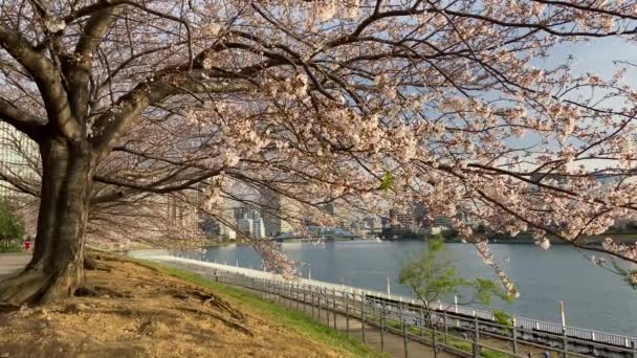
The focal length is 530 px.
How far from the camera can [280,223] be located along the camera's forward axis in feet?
41.4

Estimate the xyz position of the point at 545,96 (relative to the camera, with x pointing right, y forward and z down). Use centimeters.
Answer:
(241, 562, -88)

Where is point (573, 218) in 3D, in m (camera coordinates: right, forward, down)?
(3.05, 6.32, 0.47)

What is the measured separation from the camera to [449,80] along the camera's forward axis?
5.06m

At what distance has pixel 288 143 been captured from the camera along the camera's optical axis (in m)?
6.39

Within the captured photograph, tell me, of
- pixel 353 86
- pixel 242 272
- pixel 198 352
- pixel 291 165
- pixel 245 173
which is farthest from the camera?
pixel 242 272

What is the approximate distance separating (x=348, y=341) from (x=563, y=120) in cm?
955

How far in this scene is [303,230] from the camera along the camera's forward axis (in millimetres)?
12492

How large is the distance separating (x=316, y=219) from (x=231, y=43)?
619cm

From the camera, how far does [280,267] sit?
11.8m

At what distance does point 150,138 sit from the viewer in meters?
12.1

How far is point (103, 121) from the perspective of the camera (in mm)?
8633

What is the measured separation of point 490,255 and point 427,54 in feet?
11.5

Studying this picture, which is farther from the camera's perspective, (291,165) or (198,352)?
(291,165)

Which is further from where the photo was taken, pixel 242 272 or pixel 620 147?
pixel 242 272

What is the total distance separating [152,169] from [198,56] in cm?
690

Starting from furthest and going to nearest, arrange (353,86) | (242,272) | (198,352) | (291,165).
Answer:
(242,272)
(291,165)
(353,86)
(198,352)

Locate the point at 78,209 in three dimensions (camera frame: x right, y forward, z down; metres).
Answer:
(-3.15, 6.92, 0.40)

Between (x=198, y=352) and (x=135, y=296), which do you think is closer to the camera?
(x=198, y=352)

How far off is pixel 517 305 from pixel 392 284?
14.3 metres

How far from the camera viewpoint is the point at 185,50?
345 inches

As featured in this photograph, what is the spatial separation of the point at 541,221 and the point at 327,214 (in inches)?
203

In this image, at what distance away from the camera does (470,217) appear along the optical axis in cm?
760
